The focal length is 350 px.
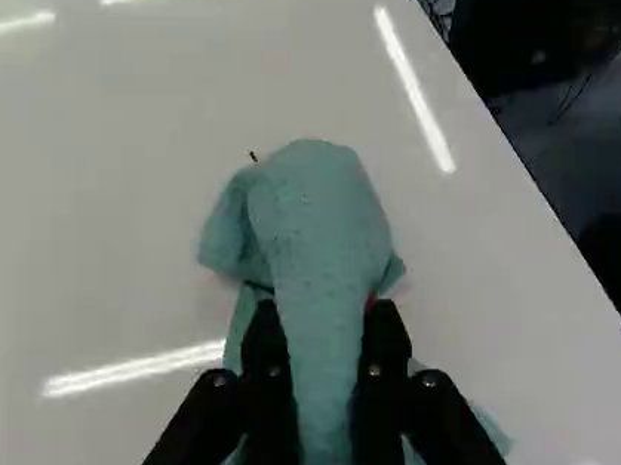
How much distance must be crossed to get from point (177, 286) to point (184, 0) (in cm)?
30.3

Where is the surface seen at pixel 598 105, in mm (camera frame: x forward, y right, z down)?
(1221, 1032, -454)

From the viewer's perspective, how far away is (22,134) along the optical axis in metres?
0.29

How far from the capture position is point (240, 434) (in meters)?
0.13

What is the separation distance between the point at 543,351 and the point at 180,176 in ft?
0.84

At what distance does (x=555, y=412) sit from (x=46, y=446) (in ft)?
0.86

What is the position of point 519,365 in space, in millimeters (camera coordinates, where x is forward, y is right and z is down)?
(188, 113, 72)

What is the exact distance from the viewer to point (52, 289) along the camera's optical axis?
22.7 centimetres

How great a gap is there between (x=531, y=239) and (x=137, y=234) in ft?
0.85

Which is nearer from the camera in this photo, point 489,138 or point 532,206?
point 532,206

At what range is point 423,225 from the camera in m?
0.23

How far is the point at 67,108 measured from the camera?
0.30 m

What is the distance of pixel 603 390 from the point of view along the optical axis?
0.18 meters

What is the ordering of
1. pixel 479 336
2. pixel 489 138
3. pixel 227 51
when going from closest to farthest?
pixel 479 336 → pixel 489 138 → pixel 227 51

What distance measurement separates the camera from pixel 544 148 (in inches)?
45.79

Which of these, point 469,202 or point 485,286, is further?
point 469,202

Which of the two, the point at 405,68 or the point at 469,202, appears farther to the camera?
the point at 405,68

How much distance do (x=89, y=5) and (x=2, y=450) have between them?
0.40 m

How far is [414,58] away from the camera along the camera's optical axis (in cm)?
30.1

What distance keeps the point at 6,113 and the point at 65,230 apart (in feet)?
0.48

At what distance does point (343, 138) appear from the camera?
0.27m

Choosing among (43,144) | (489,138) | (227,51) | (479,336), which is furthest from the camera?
(227,51)

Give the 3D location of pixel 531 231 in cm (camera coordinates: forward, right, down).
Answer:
(22.4, 14.3, 0.0)
